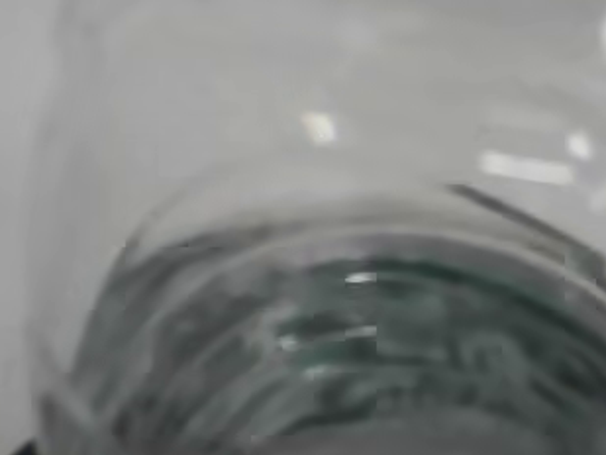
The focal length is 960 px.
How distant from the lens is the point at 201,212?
0.891 feet

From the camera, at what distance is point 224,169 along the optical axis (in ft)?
0.949

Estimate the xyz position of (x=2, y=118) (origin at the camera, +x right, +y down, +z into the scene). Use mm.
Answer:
(-94, -35, 311)

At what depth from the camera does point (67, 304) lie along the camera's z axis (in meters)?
0.241

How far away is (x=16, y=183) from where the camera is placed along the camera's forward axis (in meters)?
0.280

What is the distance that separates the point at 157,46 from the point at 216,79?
3.3cm

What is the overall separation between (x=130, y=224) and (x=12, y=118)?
0.231ft

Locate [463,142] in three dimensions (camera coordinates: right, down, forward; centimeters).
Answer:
(5.2, -2.7, 30.8)

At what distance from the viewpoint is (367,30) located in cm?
36.7

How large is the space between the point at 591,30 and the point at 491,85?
72 millimetres

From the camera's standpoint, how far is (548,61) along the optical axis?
0.358 metres

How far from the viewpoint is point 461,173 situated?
29.2 centimetres

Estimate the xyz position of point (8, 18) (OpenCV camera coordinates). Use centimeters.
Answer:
(-11.1, -8.0, 37.0)

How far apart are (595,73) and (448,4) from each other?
0.072m

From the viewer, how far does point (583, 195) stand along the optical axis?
28.6 centimetres

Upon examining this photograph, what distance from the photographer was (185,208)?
0.897ft
